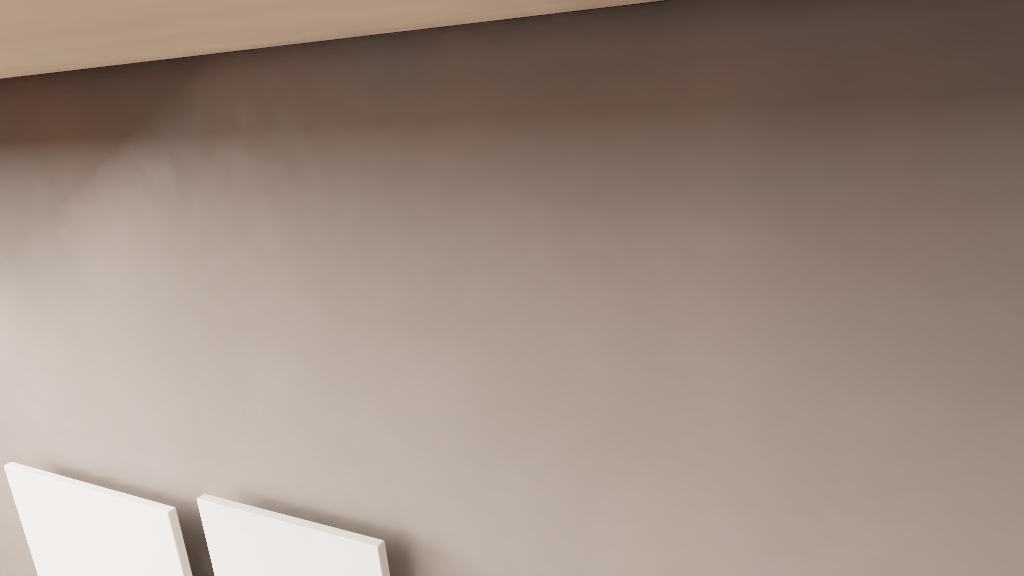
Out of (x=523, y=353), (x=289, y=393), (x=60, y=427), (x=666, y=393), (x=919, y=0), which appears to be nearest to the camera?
(x=919, y=0)

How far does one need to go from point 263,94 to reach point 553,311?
1.851 feet

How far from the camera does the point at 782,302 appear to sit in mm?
936

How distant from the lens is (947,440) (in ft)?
2.934

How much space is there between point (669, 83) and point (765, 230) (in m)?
0.204

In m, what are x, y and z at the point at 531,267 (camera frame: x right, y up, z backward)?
(0.027, 0.028, -1.084)

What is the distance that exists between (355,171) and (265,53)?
0.227 meters

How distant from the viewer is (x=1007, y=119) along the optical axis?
777 mm

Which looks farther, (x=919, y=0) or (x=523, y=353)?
(x=523, y=353)

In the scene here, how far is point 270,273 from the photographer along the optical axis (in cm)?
132.8

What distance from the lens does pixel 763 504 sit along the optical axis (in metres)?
1.027

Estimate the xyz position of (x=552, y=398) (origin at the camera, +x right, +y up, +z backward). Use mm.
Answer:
(58, -158, -1133)

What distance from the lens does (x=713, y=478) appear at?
105.0 cm

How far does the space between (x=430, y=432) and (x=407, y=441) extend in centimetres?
5.5

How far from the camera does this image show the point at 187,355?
1.501 meters

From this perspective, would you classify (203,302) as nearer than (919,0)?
No

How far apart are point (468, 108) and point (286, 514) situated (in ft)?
2.912

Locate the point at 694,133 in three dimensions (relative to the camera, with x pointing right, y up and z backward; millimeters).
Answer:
(213, 180, -925)

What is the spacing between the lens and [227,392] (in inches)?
58.19

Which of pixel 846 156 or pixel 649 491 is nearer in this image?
pixel 846 156

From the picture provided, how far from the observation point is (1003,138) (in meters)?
0.783

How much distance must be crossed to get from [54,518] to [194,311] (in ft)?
2.278

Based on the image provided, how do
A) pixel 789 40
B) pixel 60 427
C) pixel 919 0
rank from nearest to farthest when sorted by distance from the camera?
1. pixel 919 0
2. pixel 789 40
3. pixel 60 427
